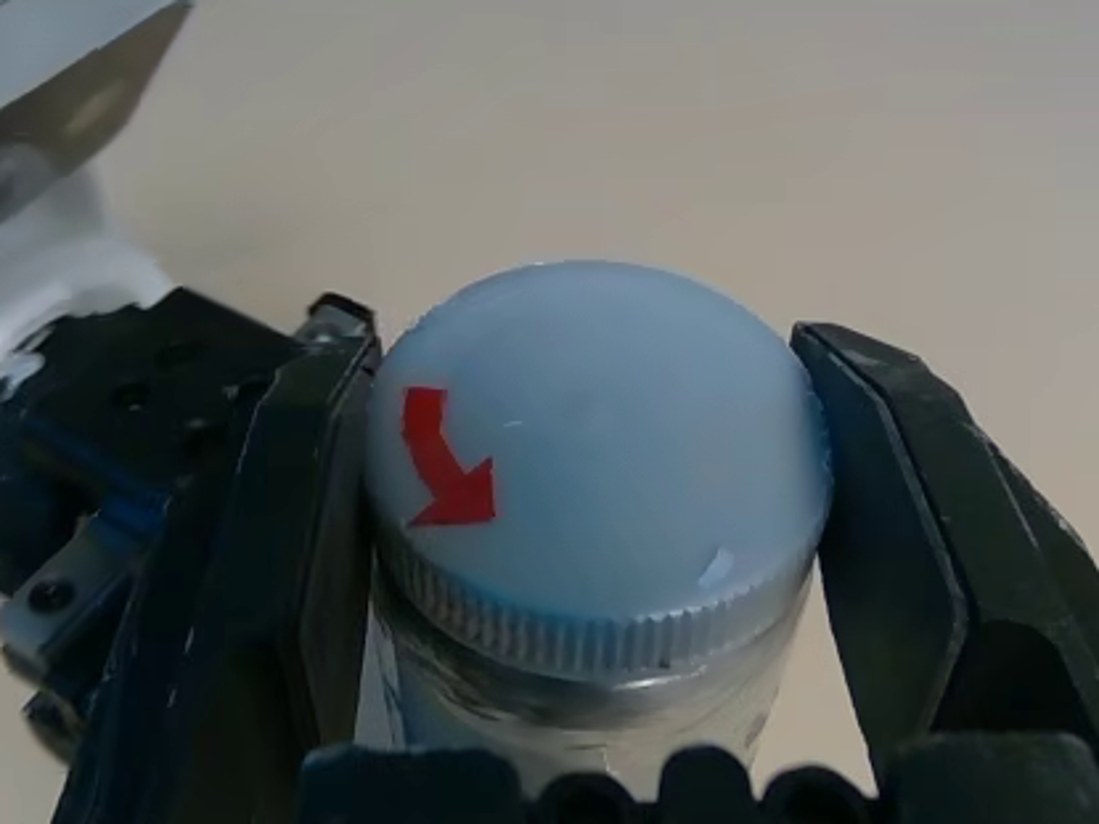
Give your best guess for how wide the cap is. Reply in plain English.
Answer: The span of the cap from edge to edge is 2 in.
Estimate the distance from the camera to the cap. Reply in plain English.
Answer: The depth of the cap is 4 in.
